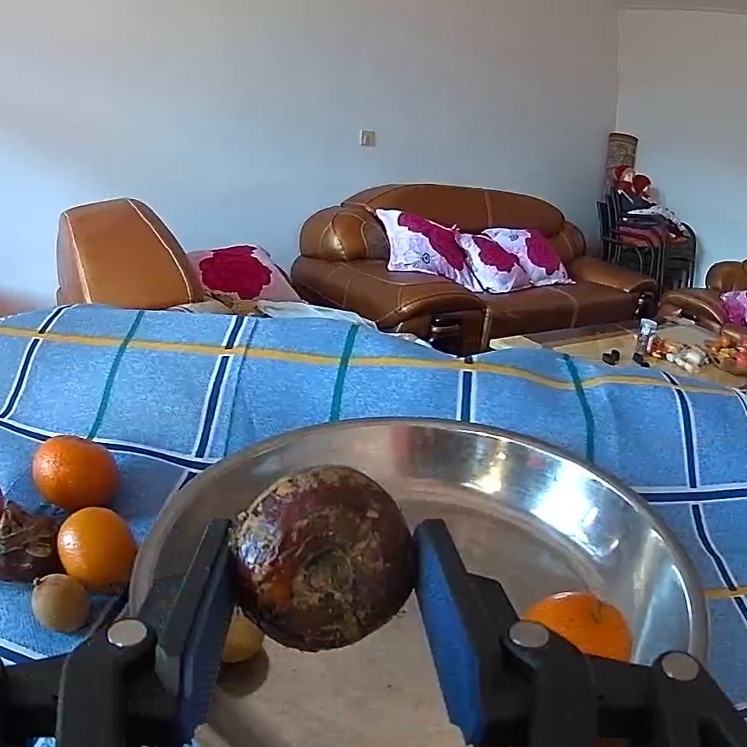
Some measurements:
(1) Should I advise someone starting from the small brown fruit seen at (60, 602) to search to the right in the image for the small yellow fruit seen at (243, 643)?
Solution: Yes
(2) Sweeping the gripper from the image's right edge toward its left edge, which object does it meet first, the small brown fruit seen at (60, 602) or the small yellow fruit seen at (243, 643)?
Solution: The small yellow fruit
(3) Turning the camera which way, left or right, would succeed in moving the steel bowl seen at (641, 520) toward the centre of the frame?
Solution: Right
